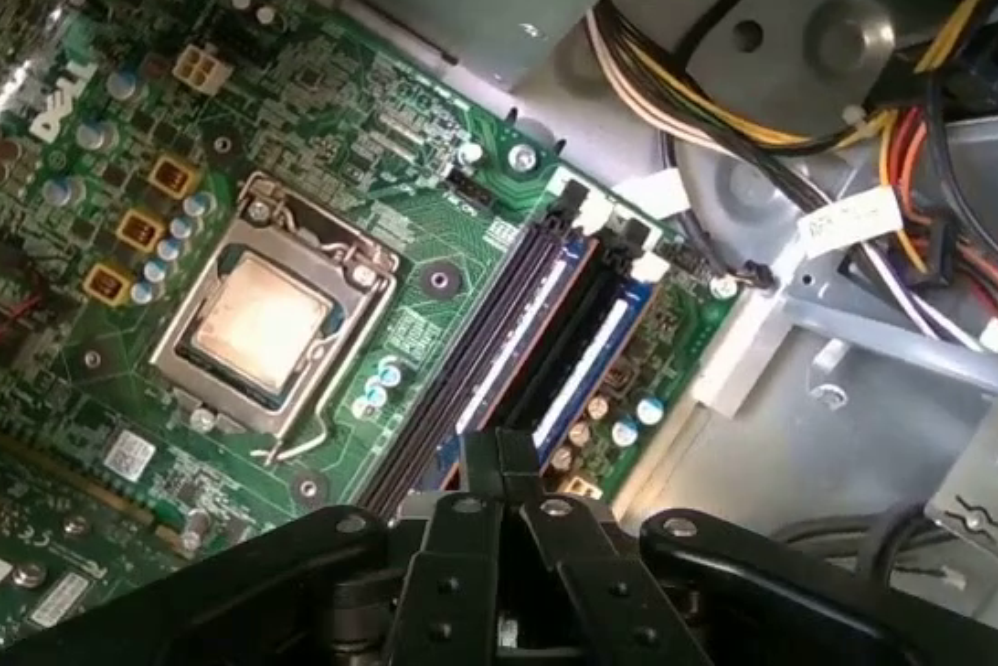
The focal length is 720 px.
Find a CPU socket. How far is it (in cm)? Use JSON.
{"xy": [293, 291], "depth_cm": 20.9}
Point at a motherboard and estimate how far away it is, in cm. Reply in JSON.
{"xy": [207, 288], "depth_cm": 21.0}
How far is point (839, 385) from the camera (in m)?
0.239
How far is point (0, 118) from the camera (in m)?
0.209
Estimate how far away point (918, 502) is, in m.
0.218
